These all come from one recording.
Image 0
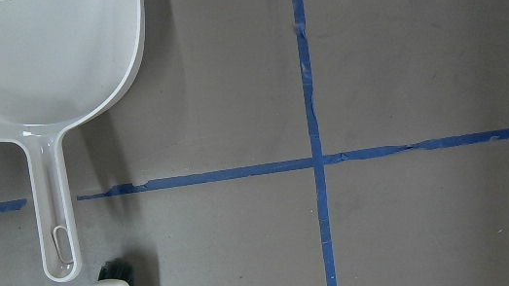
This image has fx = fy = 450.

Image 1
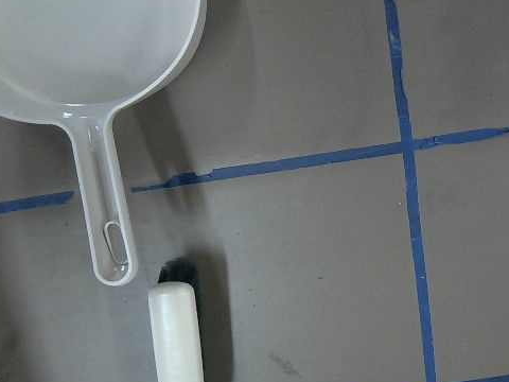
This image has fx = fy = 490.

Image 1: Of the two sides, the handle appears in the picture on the left.
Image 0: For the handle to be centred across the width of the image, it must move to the right.
